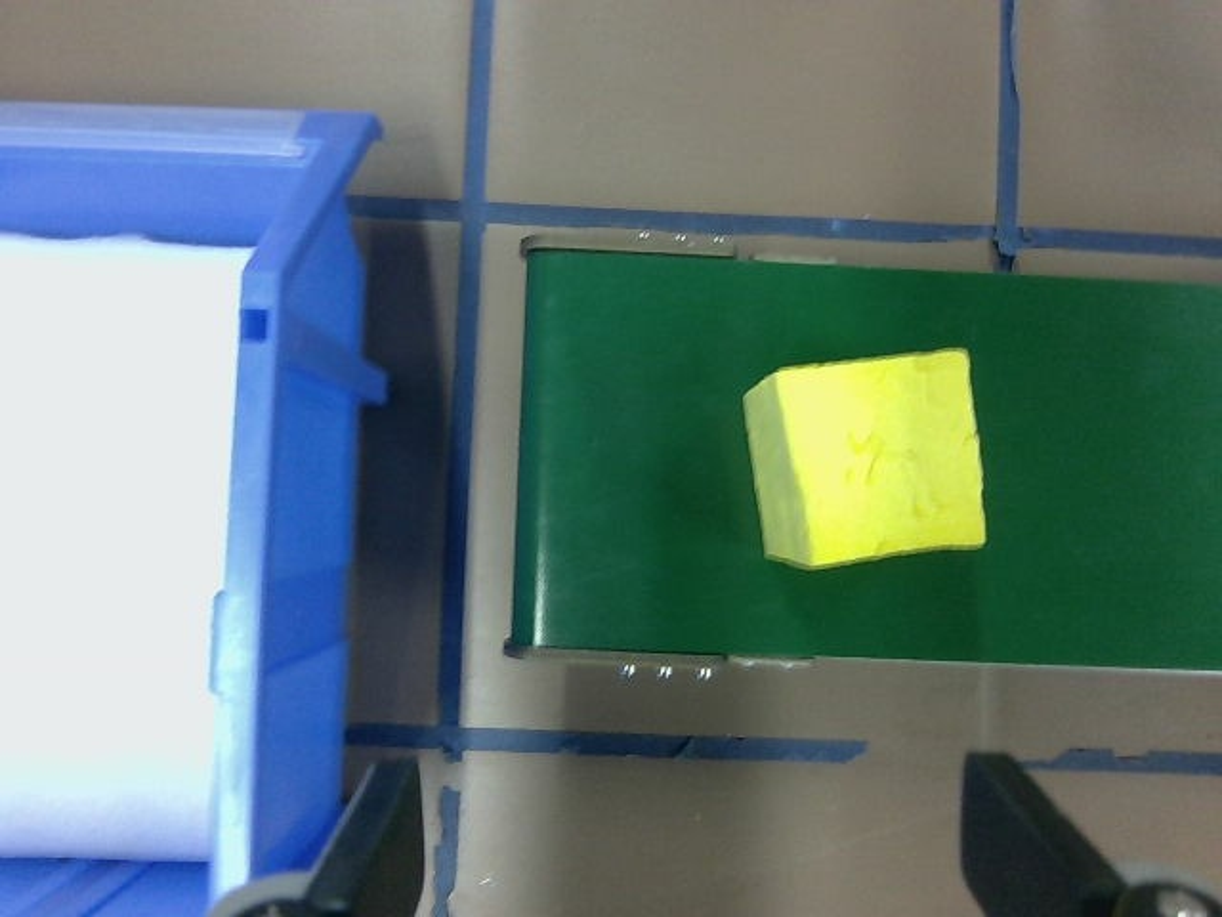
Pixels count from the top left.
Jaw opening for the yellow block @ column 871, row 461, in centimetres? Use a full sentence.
The width of the yellow block @ column 871, row 461 is 7.7 cm.
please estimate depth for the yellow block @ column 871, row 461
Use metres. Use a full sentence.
The depth of the yellow block @ column 871, row 461 is 0.282 m.
